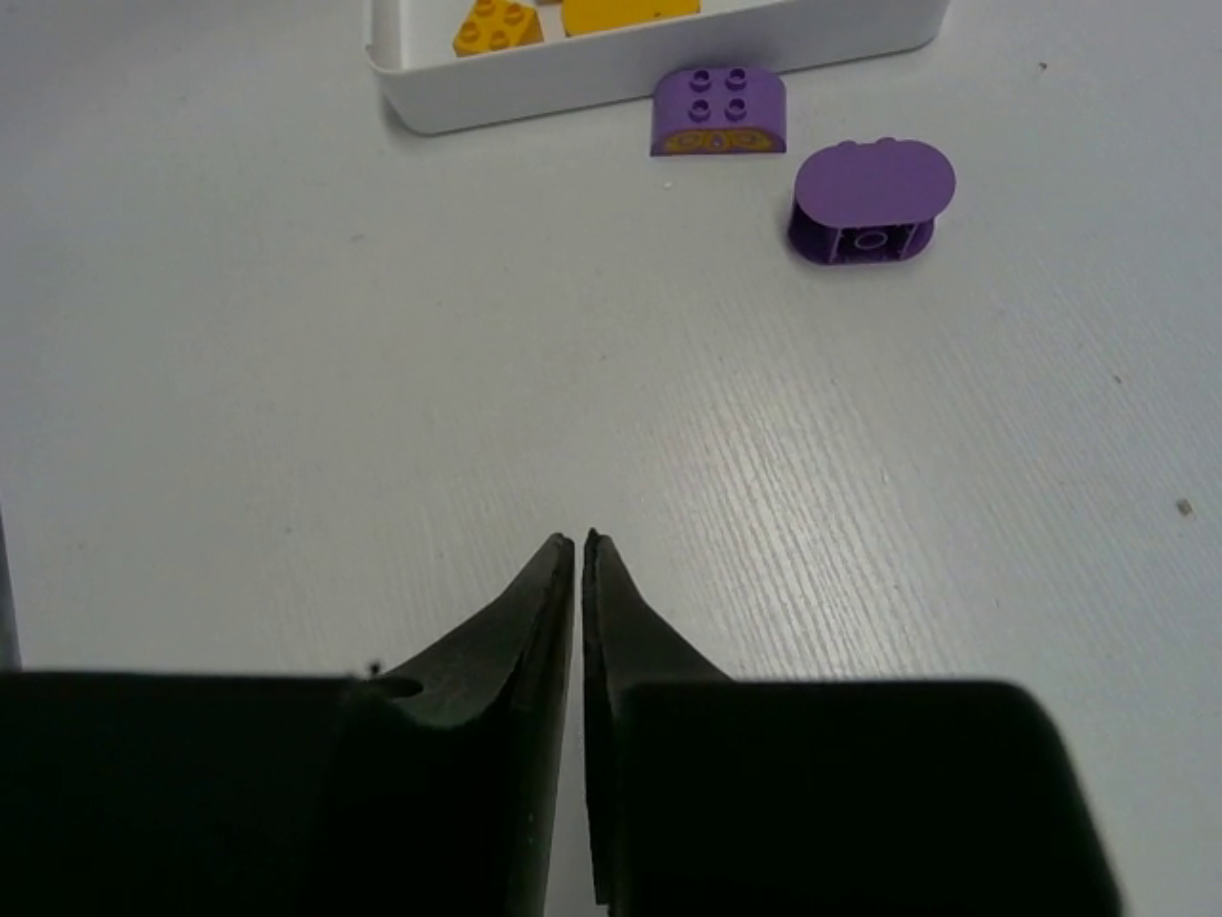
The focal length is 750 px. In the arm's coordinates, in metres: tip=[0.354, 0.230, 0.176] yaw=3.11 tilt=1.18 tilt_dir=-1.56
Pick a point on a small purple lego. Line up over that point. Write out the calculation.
Small purple lego: at (867, 199)
Going straight down, the gripper lands at: (635, 623)
Gap right in the image ≈ 0.098 m
Gap up in the image ≈ 0.164 m
Image right, in the arm's axes = (cos(yaw), sin(yaw)) = (cos(3.11), sin(3.11)) = (-1.000, 0.032)
Image up, in the arm's axes = (-sin(yaw), cos(yaw)) = (-0.032, -1.000)
Move = gap right * image right + gap up * image up = 0.098 * (-1.000, 0.032) + 0.164 * (-0.032, -1.000) = (-0.103, -0.161) m
New position = tip + move = (0.354, 0.230) + (-0.103, -0.161) = (0.251, 0.069) m
Length of the move = sqrt((-0.103)^2 + (-0.161)^2) = 0.191 m
Lined up already (within 0.02 m)? 0.191 >= 0.02, so no
